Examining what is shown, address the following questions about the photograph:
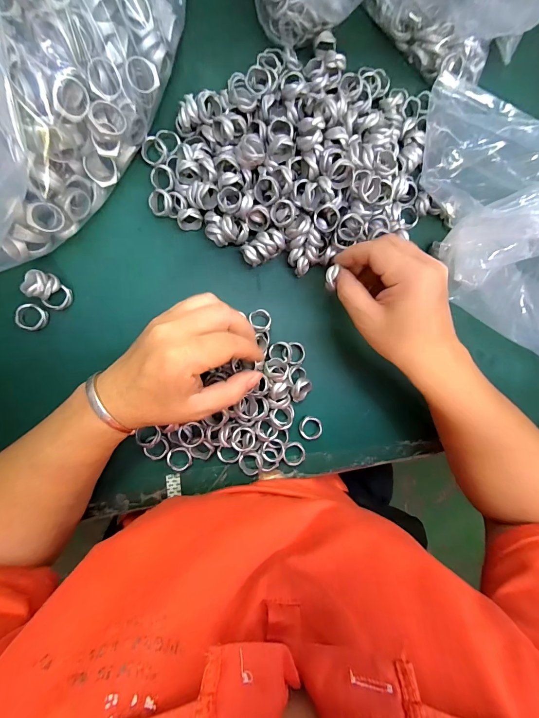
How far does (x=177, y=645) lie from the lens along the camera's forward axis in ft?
0.528

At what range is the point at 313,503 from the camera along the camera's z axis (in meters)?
0.272

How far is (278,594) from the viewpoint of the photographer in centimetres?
19.8

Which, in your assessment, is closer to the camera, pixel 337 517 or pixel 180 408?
pixel 180 408

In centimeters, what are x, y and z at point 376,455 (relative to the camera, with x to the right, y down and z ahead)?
(11.1, 10.1, 32.6)

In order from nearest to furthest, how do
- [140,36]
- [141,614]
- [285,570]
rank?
[141,614] < [285,570] < [140,36]

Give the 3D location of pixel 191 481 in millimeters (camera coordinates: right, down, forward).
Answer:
(-75, 117, 300)

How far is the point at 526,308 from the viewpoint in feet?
1.049

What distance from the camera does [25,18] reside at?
202mm

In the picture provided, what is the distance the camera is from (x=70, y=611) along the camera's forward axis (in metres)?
0.163

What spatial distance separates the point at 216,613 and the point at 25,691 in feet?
0.289

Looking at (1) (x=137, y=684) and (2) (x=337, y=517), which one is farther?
(2) (x=337, y=517)

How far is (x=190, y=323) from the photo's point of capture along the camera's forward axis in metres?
0.212

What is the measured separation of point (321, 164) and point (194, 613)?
1.103 ft

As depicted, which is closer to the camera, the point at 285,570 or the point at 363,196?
the point at 285,570

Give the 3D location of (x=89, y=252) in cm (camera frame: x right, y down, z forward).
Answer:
(-16.4, -9.7, 28.6)

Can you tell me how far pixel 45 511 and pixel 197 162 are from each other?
0.298 meters

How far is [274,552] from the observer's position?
22.1 centimetres

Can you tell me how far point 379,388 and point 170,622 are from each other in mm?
257

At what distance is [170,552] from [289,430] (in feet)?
0.485

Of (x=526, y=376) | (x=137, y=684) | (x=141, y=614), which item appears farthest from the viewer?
(x=526, y=376)

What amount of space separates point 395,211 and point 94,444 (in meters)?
0.331

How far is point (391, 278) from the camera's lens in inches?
8.77
